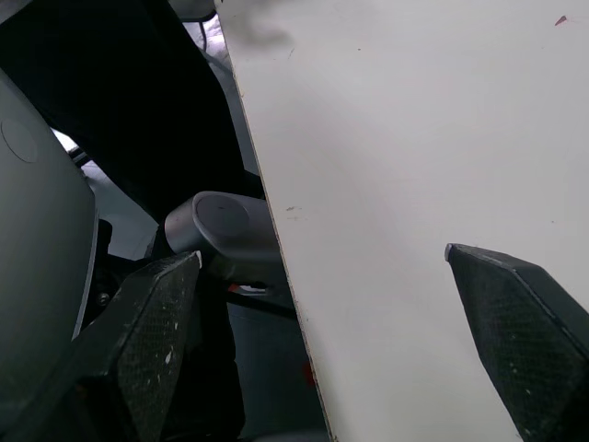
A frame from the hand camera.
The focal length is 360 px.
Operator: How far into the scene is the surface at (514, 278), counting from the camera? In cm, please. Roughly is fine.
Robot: 7 centimetres
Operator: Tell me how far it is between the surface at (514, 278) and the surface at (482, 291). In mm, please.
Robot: 13 millimetres
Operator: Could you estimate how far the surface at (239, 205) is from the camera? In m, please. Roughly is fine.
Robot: 0.42 metres
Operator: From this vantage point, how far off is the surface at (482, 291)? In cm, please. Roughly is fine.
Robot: 8 centimetres
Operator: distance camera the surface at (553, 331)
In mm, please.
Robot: 62 millimetres
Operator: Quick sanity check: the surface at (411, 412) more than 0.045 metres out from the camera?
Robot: yes
